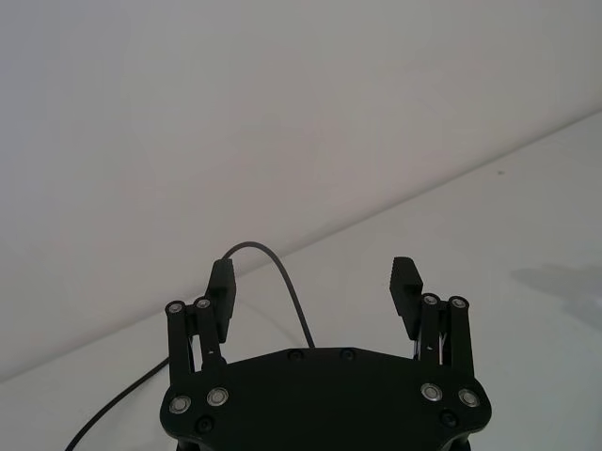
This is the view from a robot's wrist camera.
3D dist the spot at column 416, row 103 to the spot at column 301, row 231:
23.0 centimetres
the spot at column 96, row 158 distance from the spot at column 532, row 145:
60.4 centimetres
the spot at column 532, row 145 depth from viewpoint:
57.1 centimetres
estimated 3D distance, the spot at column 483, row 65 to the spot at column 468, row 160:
14.1 centimetres
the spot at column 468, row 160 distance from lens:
57.6 centimetres
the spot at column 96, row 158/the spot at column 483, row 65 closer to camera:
the spot at column 96, row 158
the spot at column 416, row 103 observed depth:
49.2 centimetres
